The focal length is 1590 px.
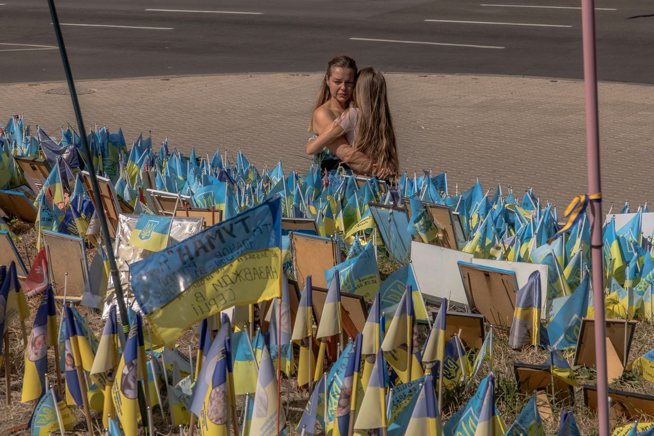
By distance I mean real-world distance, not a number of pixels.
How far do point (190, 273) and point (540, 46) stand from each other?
21262 millimetres

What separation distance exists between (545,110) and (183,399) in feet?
41.2

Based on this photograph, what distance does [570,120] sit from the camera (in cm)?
1645

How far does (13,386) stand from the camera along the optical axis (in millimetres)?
6031

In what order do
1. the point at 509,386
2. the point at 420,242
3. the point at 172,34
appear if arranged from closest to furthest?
the point at 509,386
the point at 420,242
the point at 172,34

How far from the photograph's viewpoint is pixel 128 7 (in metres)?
35.0

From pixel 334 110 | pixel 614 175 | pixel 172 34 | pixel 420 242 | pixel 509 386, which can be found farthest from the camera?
pixel 172 34

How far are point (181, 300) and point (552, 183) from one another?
8721 mm

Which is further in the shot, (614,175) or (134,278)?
(614,175)

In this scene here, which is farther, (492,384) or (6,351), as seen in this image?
(6,351)

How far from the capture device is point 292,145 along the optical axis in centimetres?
1523

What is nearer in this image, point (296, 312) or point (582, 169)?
point (296, 312)

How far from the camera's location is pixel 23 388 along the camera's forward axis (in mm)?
5328

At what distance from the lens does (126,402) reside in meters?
4.64

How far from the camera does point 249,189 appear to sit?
8.63 meters

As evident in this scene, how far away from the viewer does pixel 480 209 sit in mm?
8289

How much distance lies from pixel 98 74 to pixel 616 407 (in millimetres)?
18036

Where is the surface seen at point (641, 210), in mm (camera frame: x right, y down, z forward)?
(1590, -40, 8016)

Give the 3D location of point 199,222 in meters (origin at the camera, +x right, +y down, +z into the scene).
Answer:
(-0.53, 0.02, 6.62)

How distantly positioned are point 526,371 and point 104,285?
85.5 inches

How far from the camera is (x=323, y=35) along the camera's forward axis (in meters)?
27.7

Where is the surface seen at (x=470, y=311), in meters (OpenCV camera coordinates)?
(0.60, 0.39, 6.60)

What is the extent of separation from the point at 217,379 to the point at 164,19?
2842 centimetres
